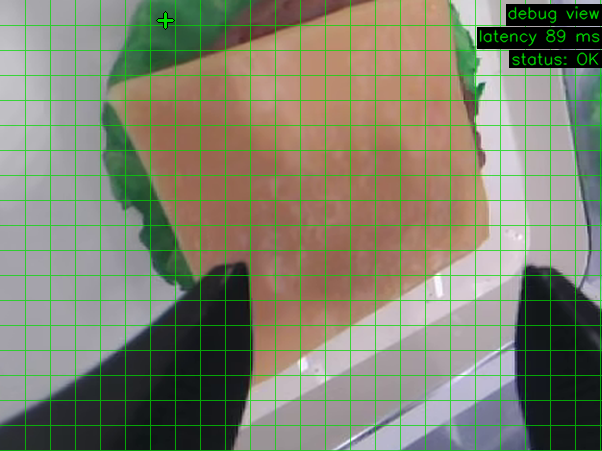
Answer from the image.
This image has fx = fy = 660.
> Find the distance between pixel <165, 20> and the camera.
The camera is separated from pixel <165, 20> by 0.173 m.
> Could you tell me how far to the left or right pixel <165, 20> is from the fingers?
The side-to-side move that centers the gripper on pixel <165, 20> is 0.057 m left.
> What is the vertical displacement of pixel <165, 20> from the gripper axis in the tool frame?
According to the wrist camera, pixel <165, 20> sits relative to the claw's center line at 0.036 m up.
